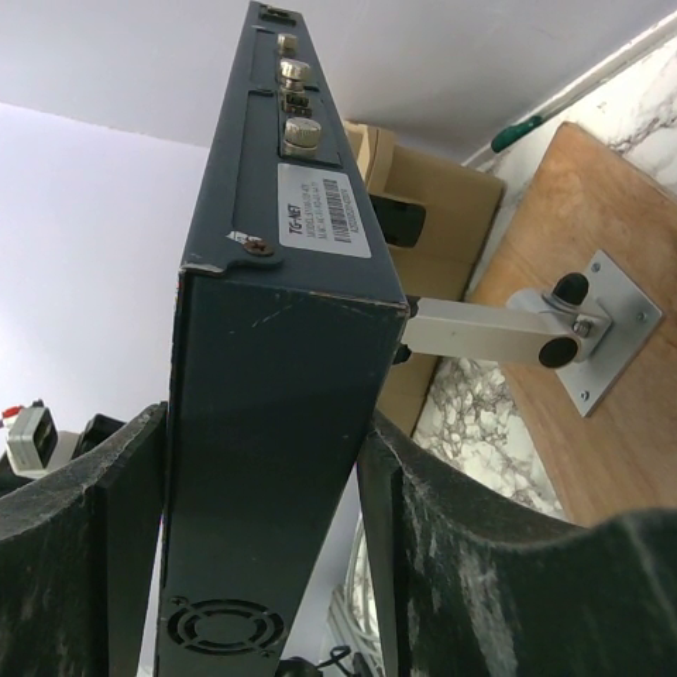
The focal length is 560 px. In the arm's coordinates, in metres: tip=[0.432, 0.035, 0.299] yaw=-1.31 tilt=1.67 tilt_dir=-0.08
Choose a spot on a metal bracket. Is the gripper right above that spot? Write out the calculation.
Metal bracket: at (588, 380)
Going straight down, the gripper lands: right of the picture
Offset right in the picture ≈ -0.078 m
Offset up in the picture ≈ 0.239 m
Picture right, in the arm's axes = (cos(yaw), sin(yaw)) = (cos(-1.31), sin(-1.31)) = (0.258, -0.966)
Picture up, in the arm's axes = (-sin(yaw), cos(yaw)) = (0.966, 0.258)
Move = offset right × picture right + offset up × picture up = -0.078 × (0.258, -0.966) + 0.239 × (0.966, 0.258) = (0.211, 0.137) m
Target = tip + move = (0.432, 0.035) + (0.211, 0.137) = (0.643, 0.172) m
Distance to move = √(0.211² + 0.137²) = 0.252 m
Lined up (within 0.02 m)? 0.252 ≥ 0.02, so no
